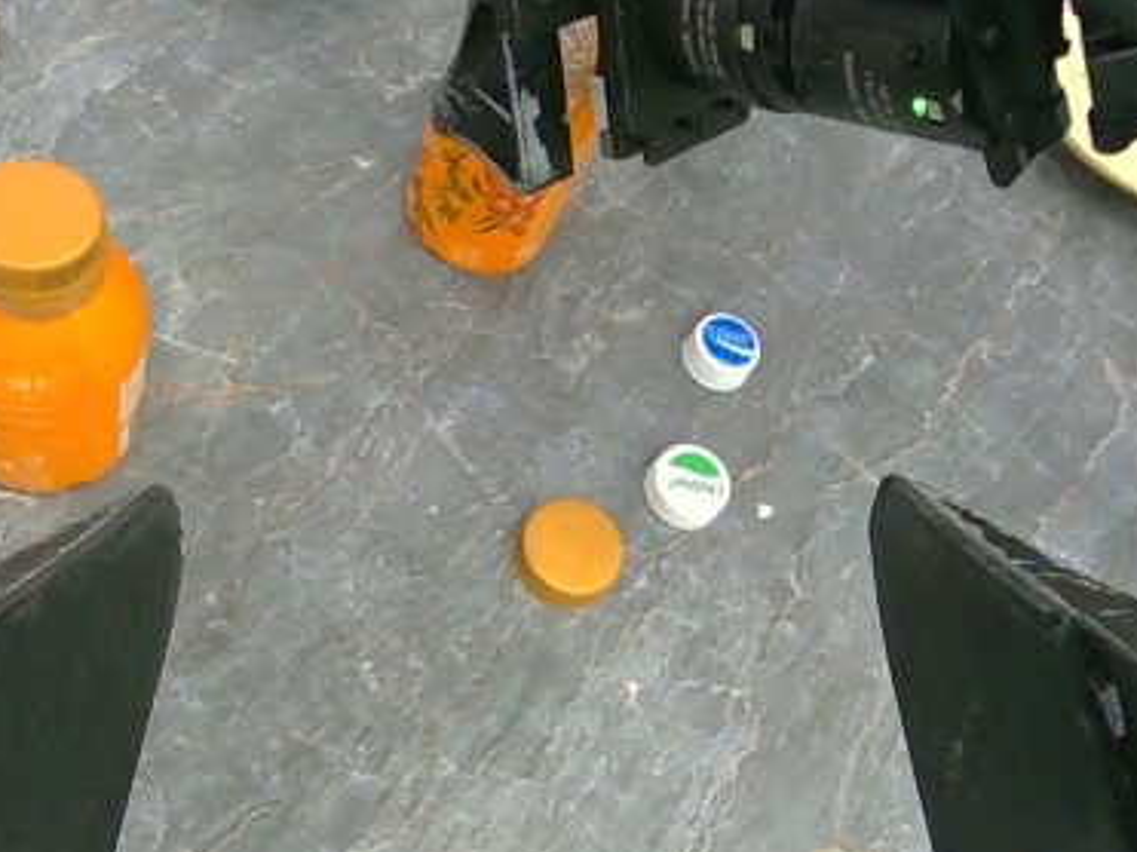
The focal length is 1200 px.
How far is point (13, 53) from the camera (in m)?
0.50
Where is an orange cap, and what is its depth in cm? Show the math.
Position in the image: (571, 543)
Edge pixels: (532, 515), (608, 591)
Size in the image = √((608 − 532)² + (591 − 515)²) = 107 px
Actual size ≈ 3.9 cm
Depth = focal length × actual size ÷ size in the image = 1200 × 3.9 ÷ 107 = 43.7 cm
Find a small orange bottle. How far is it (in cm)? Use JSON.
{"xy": [35, 304], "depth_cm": 32.9}
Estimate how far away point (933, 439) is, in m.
0.53
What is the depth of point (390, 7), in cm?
57.7
